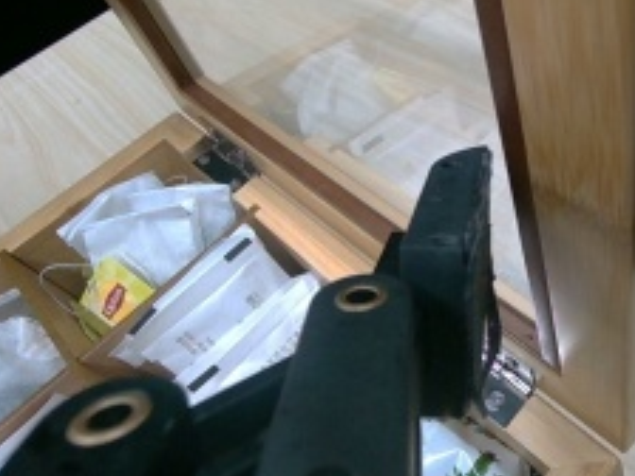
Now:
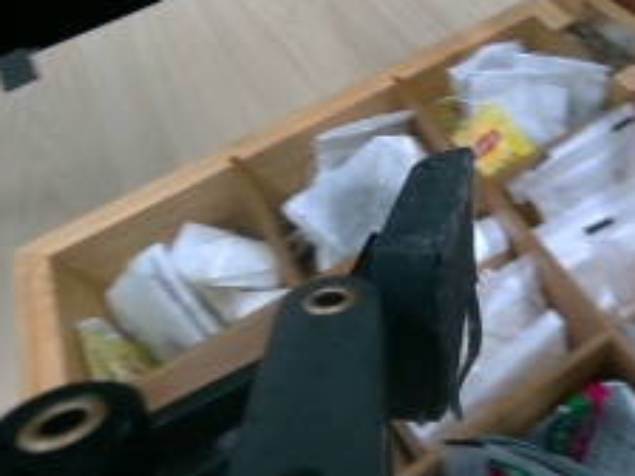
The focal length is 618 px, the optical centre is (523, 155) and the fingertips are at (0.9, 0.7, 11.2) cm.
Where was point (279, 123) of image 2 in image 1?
out of view
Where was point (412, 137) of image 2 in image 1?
[23, 317]
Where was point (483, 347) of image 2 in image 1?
out of view
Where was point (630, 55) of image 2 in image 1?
[253, 165]
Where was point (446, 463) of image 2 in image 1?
out of view
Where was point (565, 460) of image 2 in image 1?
out of view
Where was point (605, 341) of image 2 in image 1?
out of view
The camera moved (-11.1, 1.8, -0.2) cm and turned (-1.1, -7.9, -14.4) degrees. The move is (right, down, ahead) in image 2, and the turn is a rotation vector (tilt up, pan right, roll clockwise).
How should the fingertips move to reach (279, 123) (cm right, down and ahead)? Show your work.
In image 1: out of view, so can't triangulate
Estimated depth ≈ 24.3 cm
Right of the camera = (x - centre x) × depth / focal length = (279 - 523) × 24.3 / 618 = -9.6 cm
Down from the camera = (y - centre y) × depth / focal length = (123 - 155) × 24.3 / 618 = -1.3 cm
From the fingertips = (right, down, depth) - fingertips = (-9.6, -1.3, 24.3) - (0.9, 0.7, 11.2) = (-10.5, -2.0, 13.1) cm
Between the fingers? no
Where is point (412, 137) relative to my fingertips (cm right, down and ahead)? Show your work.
In image 1: (23, 317)
Lens distortion: small
With the camera's turn undone = (23, 317) rotated by (1.1, 7.9, 14.4) degrees = (131, 183)
Shift in x = 131 - 412 = -281 px
Pixels from centre = 131 - 523 = -392 px
Depth = (focal length × move right - pixels from centre × move ahead) / shift = (618 × (-11.1) - (-392) × (-0.2)) / (-281) = (-6859.8 - 78.4) / (-281) = -6938.2 / (-281) = 24.7 cm
Right of the camera = (x - centre x) × depth / focal length = (412 - 523) × 24.7 / 618 = -4.4 cm
Down from the camera = (y - centre y) × depth / focal length = (137 - 155) × 24.7 / 618 = -0.7 cm
From the fingertips = (right, down, depth) - fingertips = (-4.4, -0.7, 24.7) - (0.9, 0.7, 11.2) = (-5.3, -1.4, 13.5) cm
Between the fingers? no
